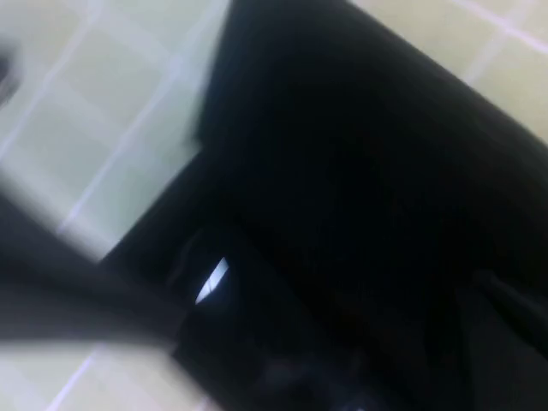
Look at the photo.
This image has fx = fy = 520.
The actual distance between the spot at pixel (361, 205) and the spot at pixel (194, 92) is close to 8.6 cm.
The actual distance between the flap lid seen at (360, 170) and the spot at pixel (282, 300) is close to 5.6 cm.
The actual distance between the spot at pixel (350, 153) and the spot at pixel (226, 298) is close to 7.3 cm.
The actual distance between the spot at pixel (157, 77) and the spot at pixel (14, 174) is close to 8.4 cm.
The camera sees the spot at pixel (350, 153) at a depth of 19.2 cm.
From the lens, the flap lid seen at (360, 170) is about 19.1 cm away.
